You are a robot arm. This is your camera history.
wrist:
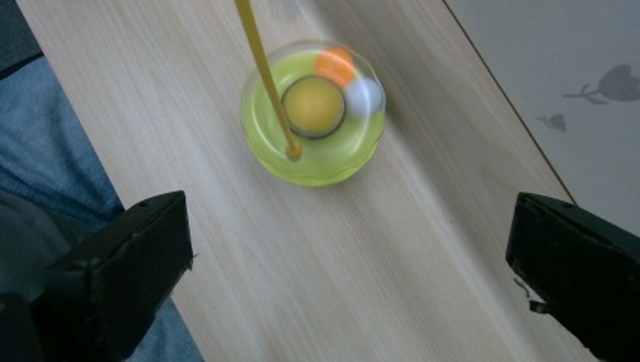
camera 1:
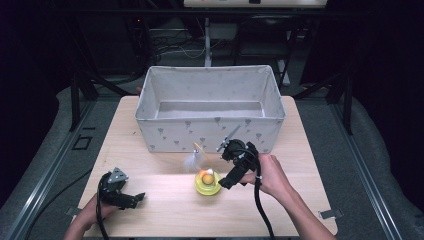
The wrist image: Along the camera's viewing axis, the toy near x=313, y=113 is 18.2 cm out.
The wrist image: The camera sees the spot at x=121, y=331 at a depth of 6.2 cm.
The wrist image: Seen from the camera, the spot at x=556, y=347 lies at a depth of 22.1 cm.
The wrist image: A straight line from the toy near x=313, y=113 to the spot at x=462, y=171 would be 12.1 cm long.
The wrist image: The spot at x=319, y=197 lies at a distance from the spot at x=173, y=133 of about 12.0 cm.
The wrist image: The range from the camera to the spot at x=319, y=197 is 23.6 cm.
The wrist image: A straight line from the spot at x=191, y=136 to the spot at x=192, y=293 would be 11.4 cm long.
